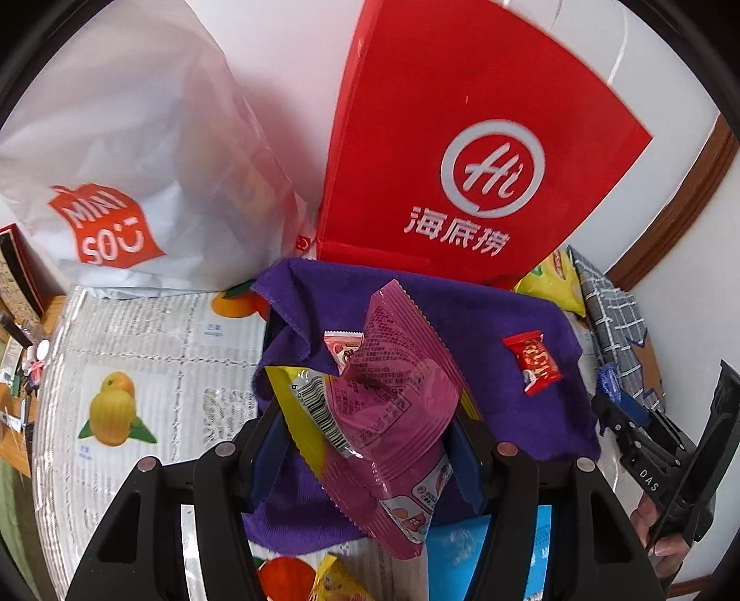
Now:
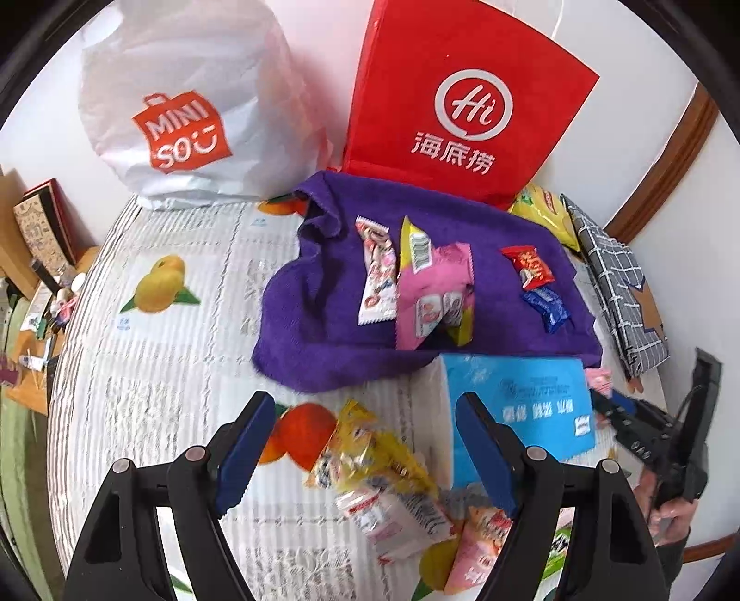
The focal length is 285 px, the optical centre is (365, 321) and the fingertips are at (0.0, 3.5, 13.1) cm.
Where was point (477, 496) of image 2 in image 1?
out of view
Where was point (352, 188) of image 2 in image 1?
[326, 280]
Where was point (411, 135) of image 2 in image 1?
[405, 211]
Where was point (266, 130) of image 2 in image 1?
[203, 219]
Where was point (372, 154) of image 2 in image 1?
[351, 234]
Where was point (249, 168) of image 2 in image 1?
[190, 266]
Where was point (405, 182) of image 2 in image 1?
[394, 269]
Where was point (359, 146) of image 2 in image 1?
[335, 224]
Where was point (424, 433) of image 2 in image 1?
[403, 585]
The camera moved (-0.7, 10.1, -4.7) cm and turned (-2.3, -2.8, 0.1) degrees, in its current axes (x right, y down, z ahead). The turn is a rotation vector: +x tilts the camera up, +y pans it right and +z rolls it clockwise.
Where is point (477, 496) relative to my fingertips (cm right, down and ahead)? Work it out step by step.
Same point in image 1: out of view, so can't triangulate
Depth by eye ≈ 18.6 cm
Right of the camera ≈ 9.1 cm
Down from the camera ≈ 14.2 cm
Offset = (right, down, depth) - fingertips = (9.1, 14.2, 18.6) - (0.0, 3.5, 13.1) = (9.1, 10.7, 5.5) cm
Is that point where the fingertips would close? no
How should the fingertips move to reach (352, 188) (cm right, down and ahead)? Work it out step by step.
Same point in image 1: (326, 280)
Lens distortion: too large to triangulate
Depth by eye ≈ 29.0 cm
Right of the camera ≈ -1.4 cm
Down from the camera ≈ -14.6 cm
Offset = (right, down, depth) - fingertips = (-1.4, -14.6, 29.0) - (0.0, 3.5, 13.1) = (-1.4, -18.1, 15.9) cm
Is that point where the fingertips would close? no
